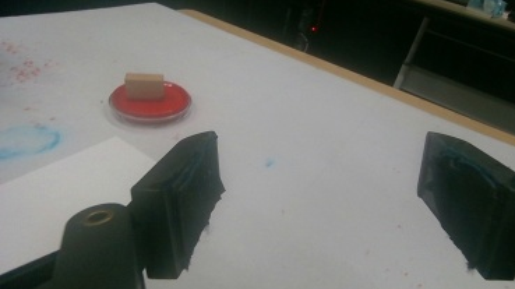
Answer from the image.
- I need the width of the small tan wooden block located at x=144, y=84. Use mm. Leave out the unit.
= 24
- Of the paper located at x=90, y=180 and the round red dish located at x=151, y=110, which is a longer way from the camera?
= round red dish
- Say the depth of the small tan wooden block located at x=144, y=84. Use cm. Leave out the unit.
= 30.4
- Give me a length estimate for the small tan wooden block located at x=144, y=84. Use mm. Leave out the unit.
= 36
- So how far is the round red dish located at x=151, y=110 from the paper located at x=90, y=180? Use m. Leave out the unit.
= 0.092
